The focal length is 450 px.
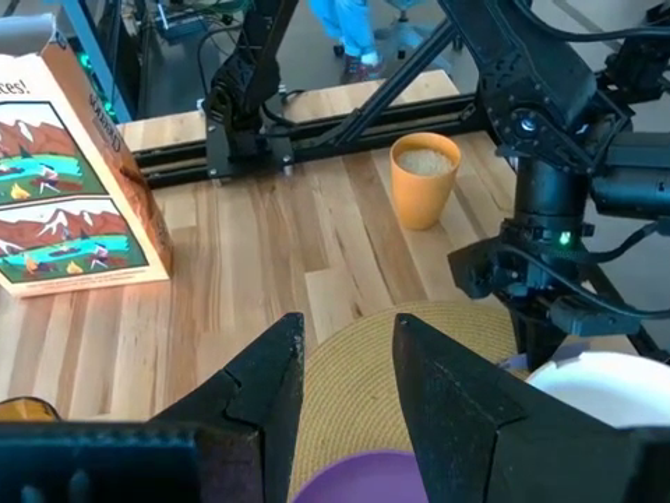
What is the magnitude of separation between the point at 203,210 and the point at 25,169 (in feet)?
0.817

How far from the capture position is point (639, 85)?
71.1 cm

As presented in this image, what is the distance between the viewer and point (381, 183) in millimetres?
645

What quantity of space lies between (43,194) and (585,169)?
482 mm

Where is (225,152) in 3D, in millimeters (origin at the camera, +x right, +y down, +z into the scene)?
(-161, -144, 655)

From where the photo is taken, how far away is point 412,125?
2.319ft

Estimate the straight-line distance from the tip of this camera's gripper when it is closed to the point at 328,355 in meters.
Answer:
0.378

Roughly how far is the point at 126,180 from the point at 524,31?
0.368 meters

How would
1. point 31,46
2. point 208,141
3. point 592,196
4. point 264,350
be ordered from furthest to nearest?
point 208,141 → point 592,196 → point 31,46 → point 264,350

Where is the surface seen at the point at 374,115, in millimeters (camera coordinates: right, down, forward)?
(56, -193, 645)

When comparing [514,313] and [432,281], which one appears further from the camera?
[432,281]

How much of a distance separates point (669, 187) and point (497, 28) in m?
0.167

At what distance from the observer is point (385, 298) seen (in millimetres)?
522

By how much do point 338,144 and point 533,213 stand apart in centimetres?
35.4

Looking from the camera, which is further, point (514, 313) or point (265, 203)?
point (265, 203)

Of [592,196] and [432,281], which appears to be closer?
[592,196]

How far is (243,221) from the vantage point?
2.002 ft

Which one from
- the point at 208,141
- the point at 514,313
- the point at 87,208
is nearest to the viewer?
the point at 514,313

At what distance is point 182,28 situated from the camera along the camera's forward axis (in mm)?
2574

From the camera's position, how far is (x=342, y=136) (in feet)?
2.201

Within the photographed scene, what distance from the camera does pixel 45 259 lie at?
1.623 ft

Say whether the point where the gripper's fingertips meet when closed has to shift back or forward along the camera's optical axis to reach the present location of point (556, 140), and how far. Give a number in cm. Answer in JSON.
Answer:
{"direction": "forward", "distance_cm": 24.2}

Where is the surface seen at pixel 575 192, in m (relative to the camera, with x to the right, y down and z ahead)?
(0.196, -0.048, 0.376)

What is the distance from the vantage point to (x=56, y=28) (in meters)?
0.335

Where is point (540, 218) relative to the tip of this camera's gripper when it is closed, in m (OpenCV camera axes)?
(0.167, -0.047, 0.275)

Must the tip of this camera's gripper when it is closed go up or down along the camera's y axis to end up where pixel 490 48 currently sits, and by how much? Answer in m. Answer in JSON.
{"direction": "up", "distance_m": 0.174}

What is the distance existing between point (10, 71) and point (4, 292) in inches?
13.57
